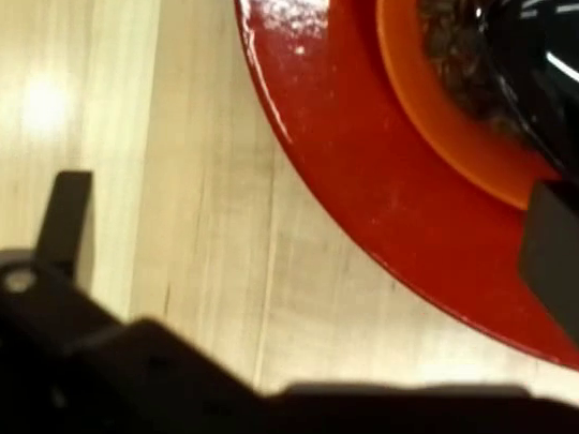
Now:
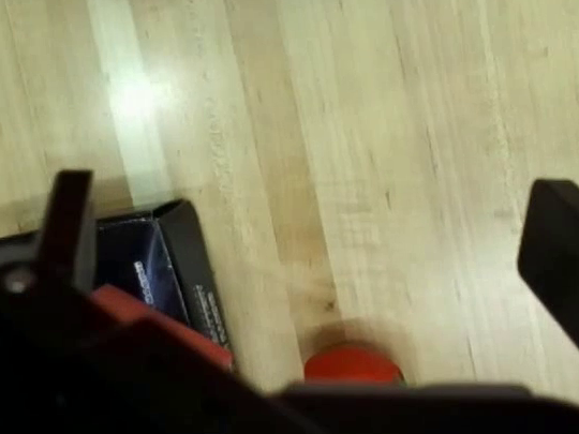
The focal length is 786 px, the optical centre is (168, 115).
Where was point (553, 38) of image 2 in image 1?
out of view
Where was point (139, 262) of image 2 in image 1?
out of view
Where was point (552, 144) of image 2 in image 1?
out of view
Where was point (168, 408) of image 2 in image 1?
on the gripper
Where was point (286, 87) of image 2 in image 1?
out of view
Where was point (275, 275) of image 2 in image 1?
out of view
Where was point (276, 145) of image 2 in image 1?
out of view
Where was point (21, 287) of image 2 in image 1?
on the gripper
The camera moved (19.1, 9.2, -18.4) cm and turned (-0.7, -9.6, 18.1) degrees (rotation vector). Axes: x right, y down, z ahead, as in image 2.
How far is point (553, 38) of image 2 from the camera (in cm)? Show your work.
In image 1: out of view, so can't triangulate
Depth by eye ≈ 32.7 cm
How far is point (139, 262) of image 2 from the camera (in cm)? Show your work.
In image 1: out of view, so can't triangulate
Depth by eye ≈ 40.0 cm
